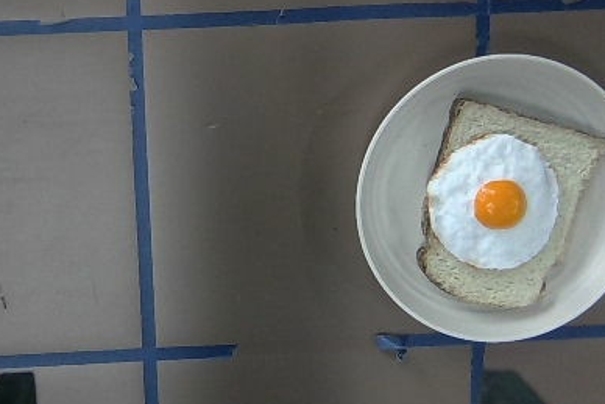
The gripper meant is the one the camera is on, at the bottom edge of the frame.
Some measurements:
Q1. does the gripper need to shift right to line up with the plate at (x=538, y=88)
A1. Yes.

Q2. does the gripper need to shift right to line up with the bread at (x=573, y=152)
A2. Yes.

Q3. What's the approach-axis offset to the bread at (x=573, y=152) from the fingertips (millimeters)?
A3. 334 millimeters from the fingertips.

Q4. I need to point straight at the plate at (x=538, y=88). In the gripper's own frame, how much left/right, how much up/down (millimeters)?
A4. It's 223 millimeters to the right and 51 millimeters up in the gripper's frame.

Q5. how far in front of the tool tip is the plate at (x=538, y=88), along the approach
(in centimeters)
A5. 33.9 centimeters more.

